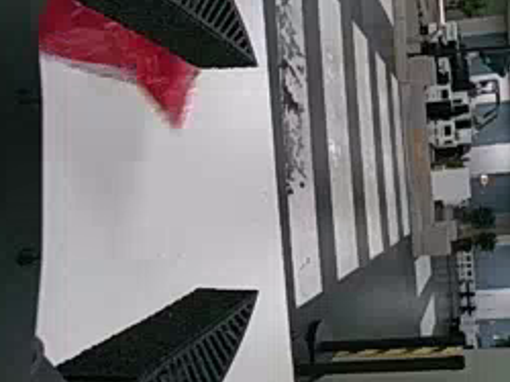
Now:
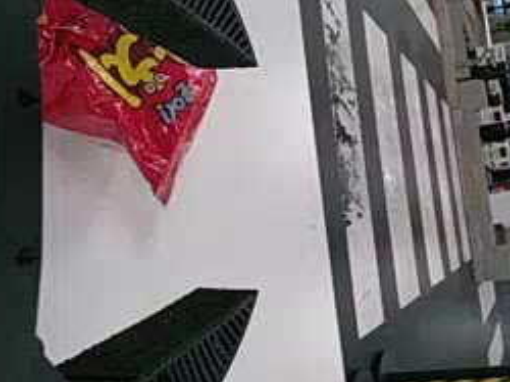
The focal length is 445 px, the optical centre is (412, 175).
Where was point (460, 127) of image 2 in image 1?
[407, 102]
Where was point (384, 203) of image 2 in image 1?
[328, 174]
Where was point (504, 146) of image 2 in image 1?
[449, 124]
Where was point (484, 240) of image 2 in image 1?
[423, 215]
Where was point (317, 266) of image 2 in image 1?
[268, 233]
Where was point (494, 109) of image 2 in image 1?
[442, 87]
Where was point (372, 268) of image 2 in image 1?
[312, 238]
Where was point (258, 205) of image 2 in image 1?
[212, 169]
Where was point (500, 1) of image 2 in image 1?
out of view
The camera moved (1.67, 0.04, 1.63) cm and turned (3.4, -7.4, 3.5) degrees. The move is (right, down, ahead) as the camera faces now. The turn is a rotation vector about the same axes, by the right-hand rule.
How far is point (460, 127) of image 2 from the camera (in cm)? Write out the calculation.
In image 1: (407, 102)
Lens distortion: small
Corrected for the turn = (407, 102) rotated by (-3.4, 7.4, -3.5) degrees = (461, 127)
Parallax in x = 461 - 460 = 1 px, too small to triangulate
Estimated depth: about 695.5 cm
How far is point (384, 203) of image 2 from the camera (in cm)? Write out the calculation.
In image 1: (328, 174)
Lens distortion: small
Corrected for the turn = (328, 174) rotated by (-3.4, 7.4, -3.5) degrees = (387, 204)
Parallax in x = 387 - 384 = 3 px, too small to triangulate
Estimated depth: about 314.0 cm
